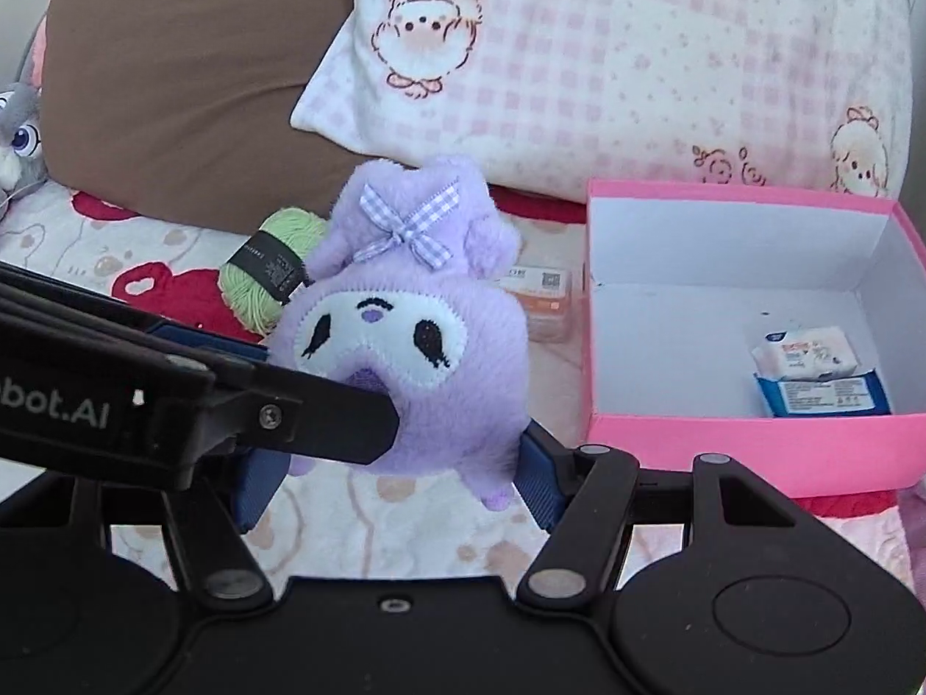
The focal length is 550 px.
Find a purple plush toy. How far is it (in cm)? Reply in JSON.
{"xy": [406, 325], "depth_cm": 12.9}
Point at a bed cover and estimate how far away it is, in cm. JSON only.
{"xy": [336, 521], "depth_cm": 35.4}
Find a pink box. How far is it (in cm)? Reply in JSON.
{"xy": [692, 272], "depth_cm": 41.9}
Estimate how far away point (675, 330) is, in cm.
40.5
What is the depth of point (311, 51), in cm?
52.8
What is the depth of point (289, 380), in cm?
9.4
